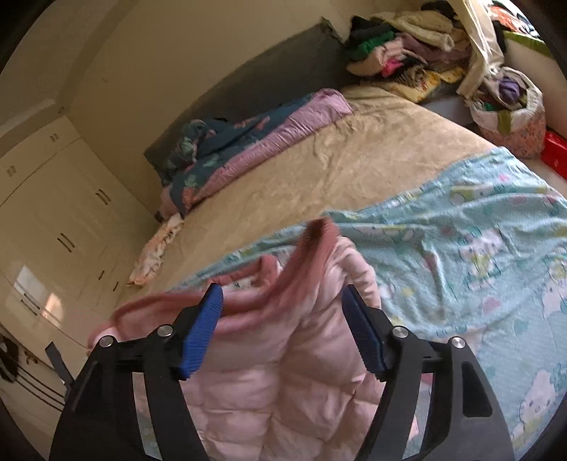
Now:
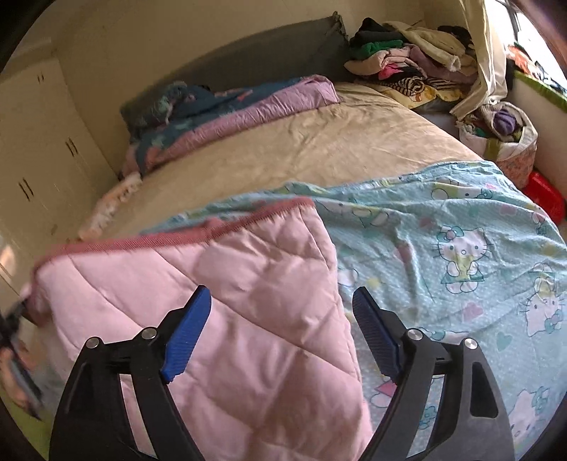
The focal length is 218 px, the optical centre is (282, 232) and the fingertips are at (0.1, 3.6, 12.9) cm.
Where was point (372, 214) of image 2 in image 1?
[400, 232]
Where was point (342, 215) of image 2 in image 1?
[376, 236]
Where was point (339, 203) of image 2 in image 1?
[371, 226]
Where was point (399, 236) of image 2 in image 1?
[425, 248]
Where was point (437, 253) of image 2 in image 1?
[458, 256]
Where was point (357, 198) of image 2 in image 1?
[386, 218]
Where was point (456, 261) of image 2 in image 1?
[475, 261]
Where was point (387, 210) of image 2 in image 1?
[413, 227]
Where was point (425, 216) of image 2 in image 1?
[445, 225]
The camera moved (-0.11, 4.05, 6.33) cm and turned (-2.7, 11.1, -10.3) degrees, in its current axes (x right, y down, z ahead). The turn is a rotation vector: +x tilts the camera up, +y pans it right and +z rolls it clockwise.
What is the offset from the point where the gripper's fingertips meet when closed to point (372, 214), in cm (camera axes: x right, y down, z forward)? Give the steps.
Same point in image 1: (400, 232)
Lens distortion: too large to triangulate
Estimated depth ~ 31.1 cm
Right of the camera ~ 13.7 cm
Down from the camera ~ -2.8 cm
From the fingertips = (right, down, depth) - fingertips = (13.7, -2.8, 31.1) - (0.1, 3.6, 12.9) = (13.6, -6.4, 18.2) cm
Between the fingers? no
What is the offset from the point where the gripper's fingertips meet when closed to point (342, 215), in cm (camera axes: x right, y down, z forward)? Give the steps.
Same point in image 1: (376, 236)
Lens distortion: too large to triangulate
Estimated depth ~ 33.6 cm
Right of the camera ~ 9.6 cm
Down from the camera ~ -2.8 cm
From the fingertips = (right, down, depth) - fingertips = (9.6, -2.8, 33.6) - (0.1, 3.6, 12.9) = (9.5, -6.4, 20.7) cm
Between the fingers? no
